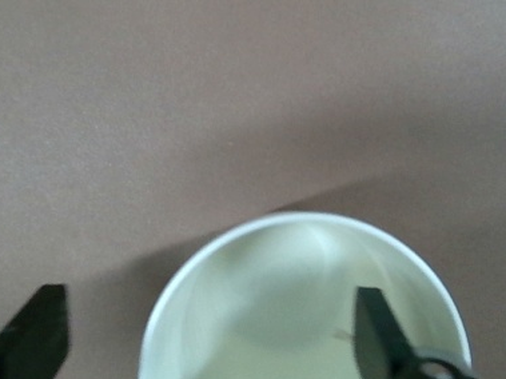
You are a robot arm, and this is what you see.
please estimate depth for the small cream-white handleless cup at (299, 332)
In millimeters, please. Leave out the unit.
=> 199
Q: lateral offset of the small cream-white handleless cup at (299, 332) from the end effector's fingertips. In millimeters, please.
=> right by 32
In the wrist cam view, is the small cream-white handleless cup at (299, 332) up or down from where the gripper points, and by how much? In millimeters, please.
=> down by 21
